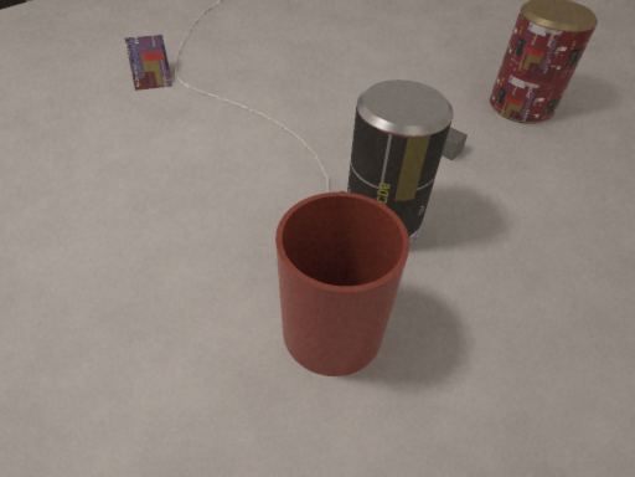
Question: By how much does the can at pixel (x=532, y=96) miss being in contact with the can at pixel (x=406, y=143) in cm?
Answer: Approximately 19.9 cm.

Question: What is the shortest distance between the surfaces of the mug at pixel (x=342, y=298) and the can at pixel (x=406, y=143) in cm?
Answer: Approximately 2.2 cm.

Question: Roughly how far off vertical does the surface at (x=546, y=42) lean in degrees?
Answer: Approximately 0 degrees.

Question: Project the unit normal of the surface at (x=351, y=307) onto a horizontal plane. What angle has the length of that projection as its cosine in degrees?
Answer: Approximately 1 degree.

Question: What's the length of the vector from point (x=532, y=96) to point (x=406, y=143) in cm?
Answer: Approximately 27.2 cm.

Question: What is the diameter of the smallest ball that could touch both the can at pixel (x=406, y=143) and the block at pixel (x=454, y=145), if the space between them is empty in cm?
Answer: Approximately 9.1 cm.

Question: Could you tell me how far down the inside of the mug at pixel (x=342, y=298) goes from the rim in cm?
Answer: Approximately 9.0 cm.

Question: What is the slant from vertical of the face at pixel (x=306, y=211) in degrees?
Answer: Approximately 1 degree.

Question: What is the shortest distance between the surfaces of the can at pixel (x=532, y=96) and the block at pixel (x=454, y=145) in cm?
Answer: Approximately 8.7 cm.

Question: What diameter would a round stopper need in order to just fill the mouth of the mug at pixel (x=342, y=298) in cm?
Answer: Approximately 6.8 cm.

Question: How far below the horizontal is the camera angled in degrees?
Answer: Approximately 48 degrees.

